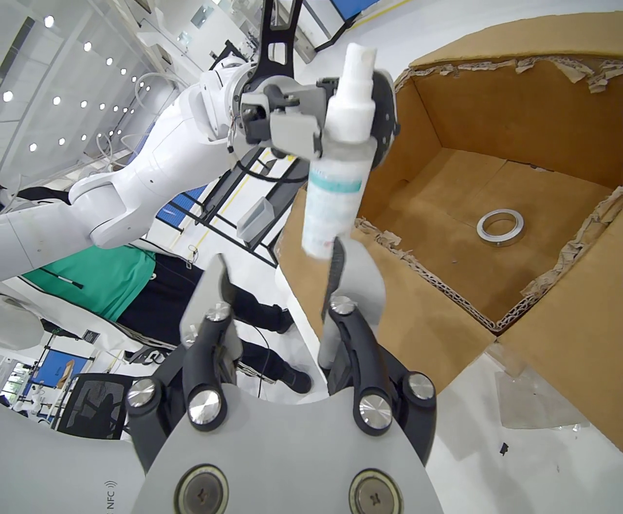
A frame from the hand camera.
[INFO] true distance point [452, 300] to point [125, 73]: 649.7 centimeters
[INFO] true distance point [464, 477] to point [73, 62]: 587.8 centimeters
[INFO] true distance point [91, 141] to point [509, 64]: 637.7 centimeters
